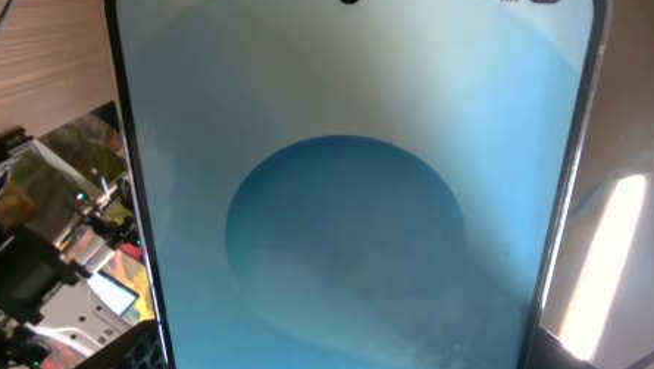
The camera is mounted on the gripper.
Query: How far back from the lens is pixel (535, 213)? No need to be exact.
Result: approximately 0.08 metres
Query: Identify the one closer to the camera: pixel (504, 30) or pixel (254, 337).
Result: pixel (504, 30)
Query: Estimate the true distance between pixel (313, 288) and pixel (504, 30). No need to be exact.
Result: approximately 0.05 metres
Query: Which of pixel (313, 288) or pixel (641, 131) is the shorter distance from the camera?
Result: pixel (313, 288)
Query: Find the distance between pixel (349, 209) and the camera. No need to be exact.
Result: approximately 0.08 metres
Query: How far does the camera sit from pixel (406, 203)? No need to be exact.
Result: approximately 0.08 metres
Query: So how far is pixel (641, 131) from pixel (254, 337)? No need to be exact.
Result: approximately 0.98 metres
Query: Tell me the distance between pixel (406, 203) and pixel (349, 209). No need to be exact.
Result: approximately 0.01 metres
